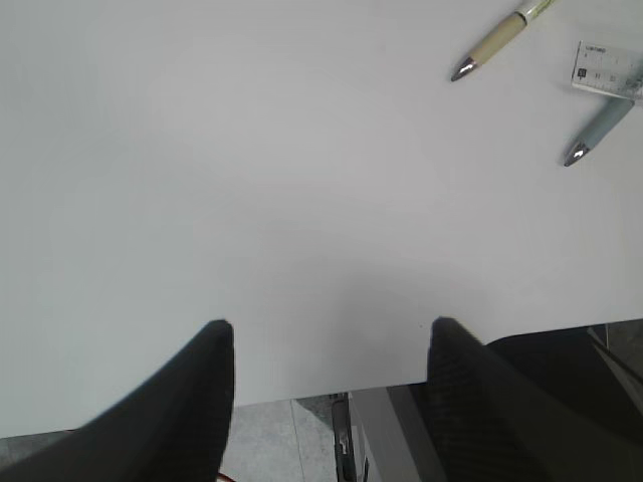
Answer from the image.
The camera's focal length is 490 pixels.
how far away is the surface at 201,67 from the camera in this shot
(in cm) 31.4 cm
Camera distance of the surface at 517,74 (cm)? 31.9 cm
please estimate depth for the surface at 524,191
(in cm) 32.8 cm
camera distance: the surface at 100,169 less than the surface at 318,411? yes
